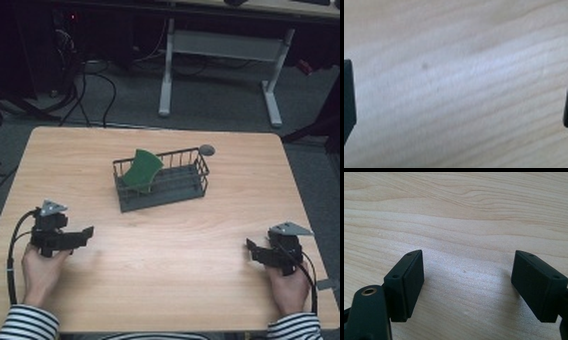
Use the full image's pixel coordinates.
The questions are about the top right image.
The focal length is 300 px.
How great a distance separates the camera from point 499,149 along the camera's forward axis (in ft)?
0.479

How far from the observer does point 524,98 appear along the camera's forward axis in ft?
0.528

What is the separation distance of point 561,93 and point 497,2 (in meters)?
0.066

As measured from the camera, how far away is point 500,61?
167mm

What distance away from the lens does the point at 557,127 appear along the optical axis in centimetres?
15.9

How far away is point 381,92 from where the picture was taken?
0.143 m

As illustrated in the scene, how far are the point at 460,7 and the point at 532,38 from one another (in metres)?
0.046

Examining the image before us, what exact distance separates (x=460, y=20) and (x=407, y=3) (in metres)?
0.032

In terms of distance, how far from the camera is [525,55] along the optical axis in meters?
0.172

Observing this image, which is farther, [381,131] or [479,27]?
[479,27]

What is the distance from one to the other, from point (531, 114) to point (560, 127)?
0.052ft

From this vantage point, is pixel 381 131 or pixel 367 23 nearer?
pixel 381 131

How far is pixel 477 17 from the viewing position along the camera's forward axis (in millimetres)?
176

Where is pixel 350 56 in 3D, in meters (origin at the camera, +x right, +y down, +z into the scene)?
(-0.053, -0.014, 0.147)

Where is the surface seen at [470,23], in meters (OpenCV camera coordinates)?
(0.008, -0.035, 0.173)

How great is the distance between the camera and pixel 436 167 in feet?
0.444

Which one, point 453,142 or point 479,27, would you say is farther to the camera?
point 479,27

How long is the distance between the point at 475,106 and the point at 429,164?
1.44 inches

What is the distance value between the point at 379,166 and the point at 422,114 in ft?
0.099

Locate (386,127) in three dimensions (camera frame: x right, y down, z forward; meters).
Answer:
(-0.032, 0.020, 0.137)

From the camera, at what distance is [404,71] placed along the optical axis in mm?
150
